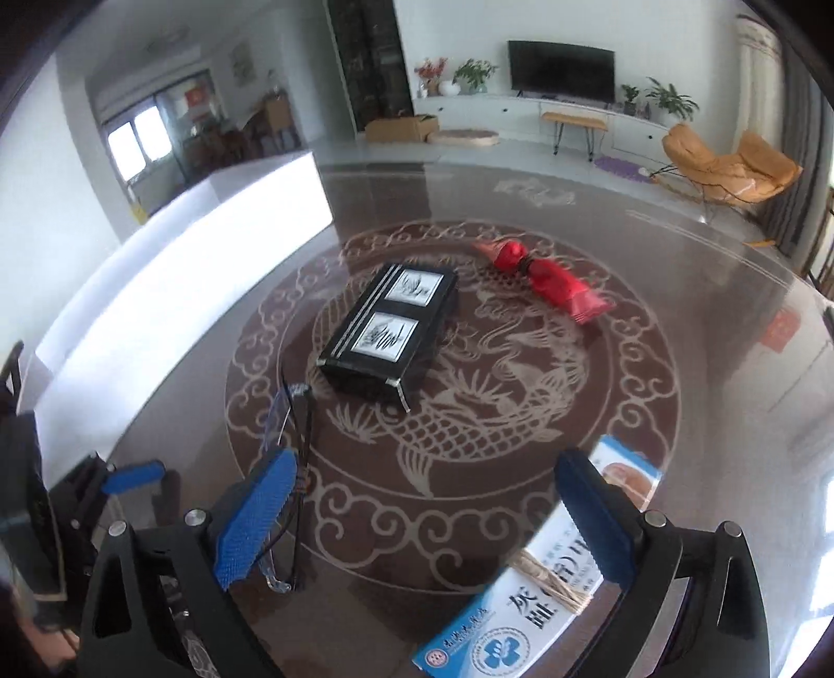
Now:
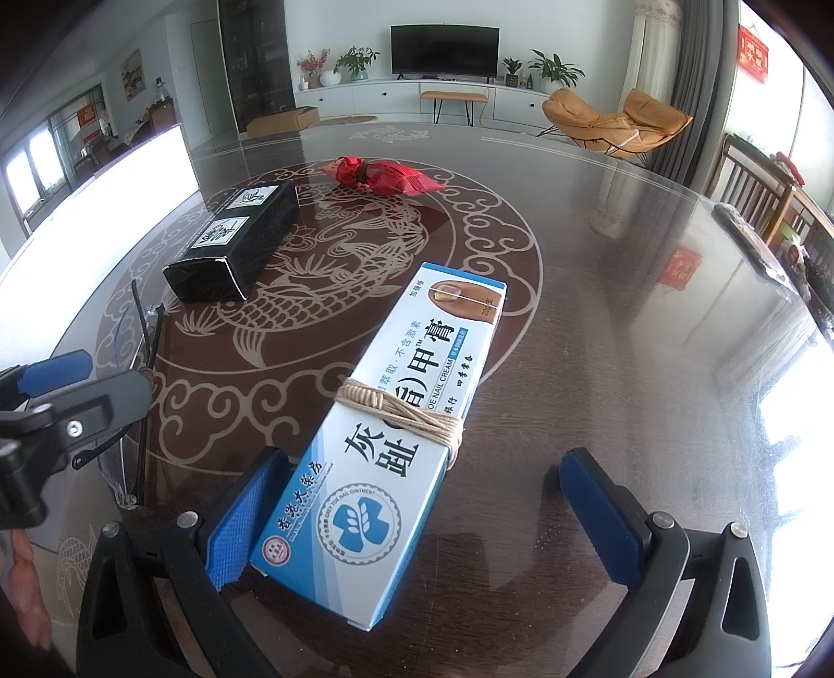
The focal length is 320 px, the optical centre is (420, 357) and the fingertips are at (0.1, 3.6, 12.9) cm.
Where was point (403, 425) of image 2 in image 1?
[553, 594]
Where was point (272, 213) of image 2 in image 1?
[438, 316]
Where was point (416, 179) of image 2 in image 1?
[583, 297]
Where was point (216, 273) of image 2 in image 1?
[383, 385]
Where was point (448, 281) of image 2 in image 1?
[618, 464]
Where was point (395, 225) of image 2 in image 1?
[558, 345]
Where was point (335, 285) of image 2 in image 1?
[502, 418]
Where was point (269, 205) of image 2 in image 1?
[437, 309]
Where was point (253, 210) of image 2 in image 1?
[419, 313]
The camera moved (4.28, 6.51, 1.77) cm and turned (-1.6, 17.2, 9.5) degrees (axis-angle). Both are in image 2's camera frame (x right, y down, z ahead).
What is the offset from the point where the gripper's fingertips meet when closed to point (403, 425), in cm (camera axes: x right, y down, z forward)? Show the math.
Same point in image 1: (553, 594)
Lens distortion: too large to triangulate
Depth by eye ≈ 8.9 cm
Right of the camera = (x − centre x) × depth / focal length = (403 − 420) × 8.9 / 320 = -0.5 cm
Down from the camera = (y − centre y) × depth / focal length = (425 − 357) × 8.9 / 320 = 1.9 cm
From the fingertips = (right, down, depth) − fingertips = (-0.5, 1.9, 8.9) − (0.1, 3.6, 12.9) = (-0.6, -1.7, -4.0) cm
Between the fingers? no
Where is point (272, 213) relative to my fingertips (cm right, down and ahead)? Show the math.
Same point in image 1: (438, 316)
Lens distortion: too large to triangulate
Depth by eye ≈ 17.5 cm
Right of the camera ≈ -9.6 cm
Down from the camera ≈ -9.3 cm
From the fingertips = (right, down, depth) − fingertips = (-9.6, -9.3, 17.5) − (0.1, 3.6, 12.9) = (-9.7, -12.9, 4.6) cm
Between the fingers? no
